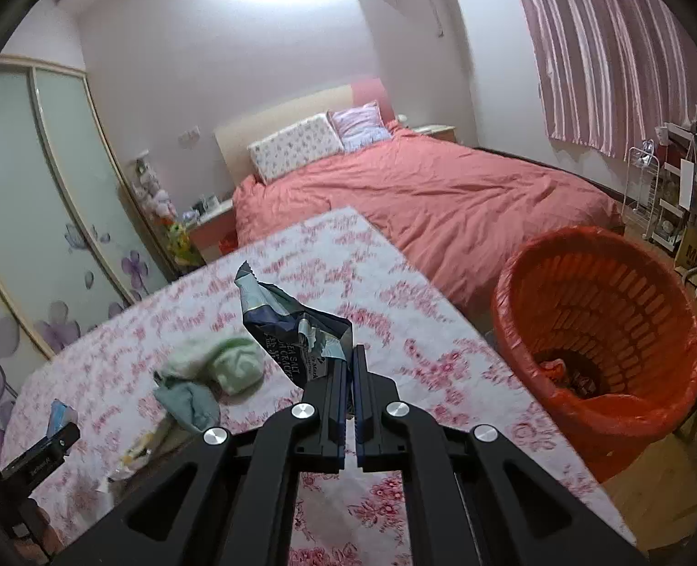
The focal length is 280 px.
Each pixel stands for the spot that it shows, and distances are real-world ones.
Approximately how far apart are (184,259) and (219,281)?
1.985 meters

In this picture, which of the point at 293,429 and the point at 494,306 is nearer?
the point at 293,429

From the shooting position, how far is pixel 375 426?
0.076 metres

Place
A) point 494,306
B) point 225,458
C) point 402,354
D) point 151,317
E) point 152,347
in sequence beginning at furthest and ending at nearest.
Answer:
point 151,317
point 152,347
point 494,306
point 402,354
point 225,458

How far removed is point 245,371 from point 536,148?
2911 millimetres

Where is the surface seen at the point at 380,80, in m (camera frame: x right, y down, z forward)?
(0.273, -1.778, 2.000)

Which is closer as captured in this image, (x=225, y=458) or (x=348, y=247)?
(x=225, y=458)

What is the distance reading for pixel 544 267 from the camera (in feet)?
0.986

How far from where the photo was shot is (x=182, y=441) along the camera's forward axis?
19.0 cm

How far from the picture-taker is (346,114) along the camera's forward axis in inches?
77.71

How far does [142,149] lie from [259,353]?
2363 mm

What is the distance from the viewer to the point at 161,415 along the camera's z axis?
220 mm

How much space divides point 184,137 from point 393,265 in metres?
2.247

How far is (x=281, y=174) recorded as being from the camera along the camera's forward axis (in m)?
1.858

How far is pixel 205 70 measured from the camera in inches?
59.57

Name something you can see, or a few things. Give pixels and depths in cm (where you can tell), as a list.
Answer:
- orange basket (524,270): 28.5 cm
- yellow wrapper (138,449)
- crumpled dark wrapper (290,336): 11.8 cm

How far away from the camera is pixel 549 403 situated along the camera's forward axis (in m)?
0.153

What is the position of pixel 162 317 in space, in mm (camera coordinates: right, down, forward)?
(-292, 53, 371)
